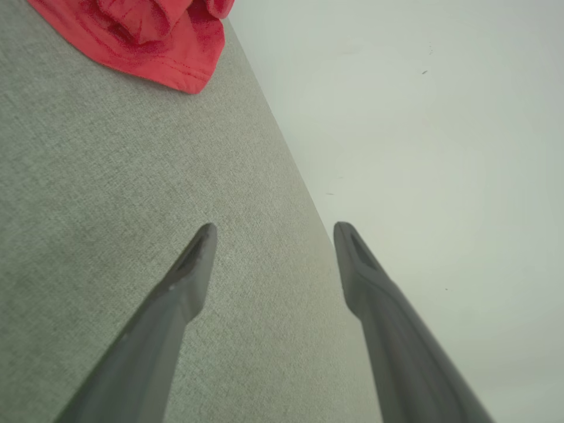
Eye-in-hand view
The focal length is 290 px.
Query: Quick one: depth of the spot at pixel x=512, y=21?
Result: 0.491 meters
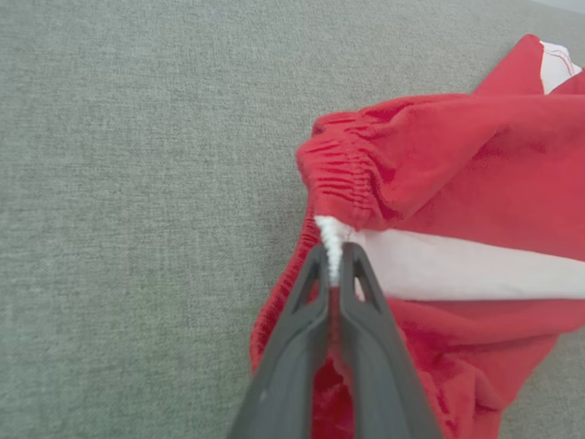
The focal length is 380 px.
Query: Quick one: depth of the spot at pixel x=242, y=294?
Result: 0.141 meters
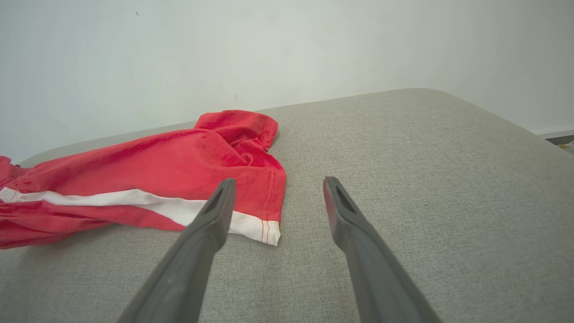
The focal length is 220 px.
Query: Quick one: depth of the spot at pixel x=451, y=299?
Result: 0.153 meters
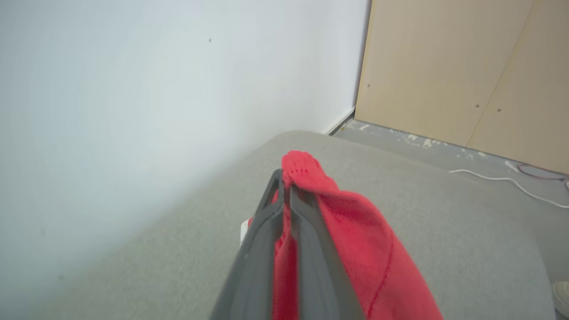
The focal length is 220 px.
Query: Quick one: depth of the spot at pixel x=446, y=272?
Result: 0.255 meters
